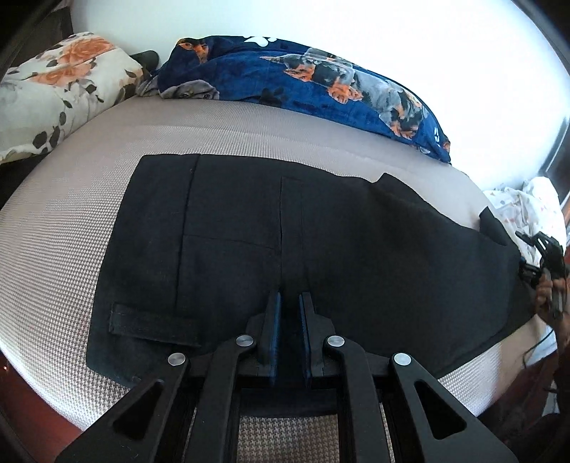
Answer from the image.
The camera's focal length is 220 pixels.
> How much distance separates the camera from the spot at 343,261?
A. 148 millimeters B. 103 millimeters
A
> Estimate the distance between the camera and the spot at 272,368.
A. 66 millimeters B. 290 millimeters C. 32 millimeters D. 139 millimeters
A
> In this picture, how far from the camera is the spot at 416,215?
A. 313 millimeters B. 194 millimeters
B
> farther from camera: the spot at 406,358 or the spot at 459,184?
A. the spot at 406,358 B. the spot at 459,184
B
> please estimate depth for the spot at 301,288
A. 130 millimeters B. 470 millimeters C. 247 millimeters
A
